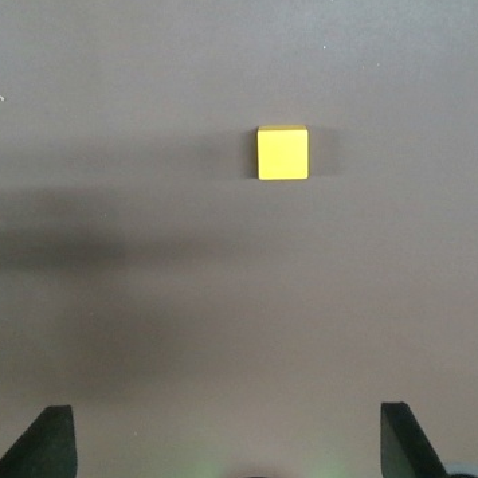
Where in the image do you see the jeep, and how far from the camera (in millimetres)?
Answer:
I'd need a view that shows the jeep, and this one doesn't.
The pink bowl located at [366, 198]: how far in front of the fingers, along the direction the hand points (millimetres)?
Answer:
I can't find the pink bowl in this picture.
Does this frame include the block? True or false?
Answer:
true
